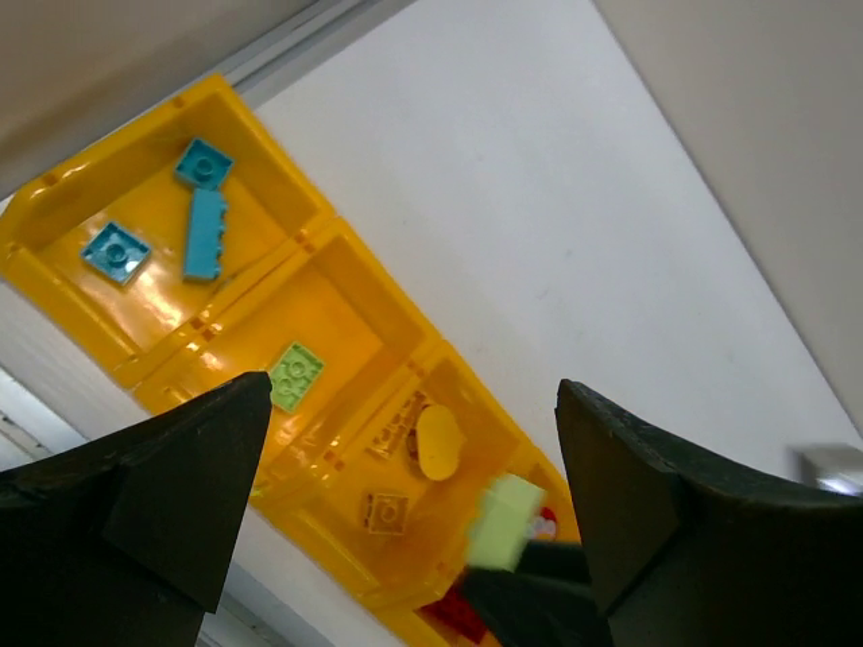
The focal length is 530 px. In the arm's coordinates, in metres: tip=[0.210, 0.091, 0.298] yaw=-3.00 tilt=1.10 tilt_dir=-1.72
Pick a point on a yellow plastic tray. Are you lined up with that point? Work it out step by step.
Yellow plastic tray: pixel (132, 324)
Going straight down, the gripper lands at: (241, 395)
Error right in the image ≈ -0.077 m
Error up in the image ≈ 0.049 m
Image right, in the arm's axes = (cos(yaw), sin(yaw)) = (cos(-3.00), sin(-3.00)) = (-0.990, -0.141)
Image up, in the arm's axes = (-sin(yaw), cos(yaw)) = (0.141, -0.990)
Move = error right * image right + error up * image up = -0.077 * (-0.990, -0.141) + 0.049 * (0.141, -0.990) = (0.083, -0.038) m
Goal = tip + move = (0.210, 0.091) + (0.083, -0.038) = (0.293, 0.053) m
Distance to move = sqrt(0.083^2 + (-0.038)^2) = 0.091 m
Lined up (within 0.02 m)? 0.091 >= 0.02, so no
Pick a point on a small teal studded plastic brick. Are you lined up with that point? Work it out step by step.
Small teal studded plastic brick: pixel (115, 252)
Going straight down, the gripper lands at: (241, 395)
Error right in the image ≈ -0.090 m
Error up in the image ≈ 0.097 m
Image right, in the arm's axes = (cos(yaw), sin(yaw)) = (cos(-3.00), sin(-3.00)) = (-0.990, -0.141)
Image up, in the arm's axes = (-sin(yaw), cos(yaw)) = (0.141, -0.990)
Move = error right * image right + error up * image up = -0.090 * (-0.990, -0.141) + 0.097 * (0.141, -0.990) = (0.103, -0.083) m
Goal = tip + move = (0.210, 0.091) + (0.103, -0.083) = (0.313, 0.008) m
Distance to move = sqrt(0.103^2 + (-0.083)^2) = 0.132 m
Lined up (within 0.02 m)? 0.132 >= 0.02, so no
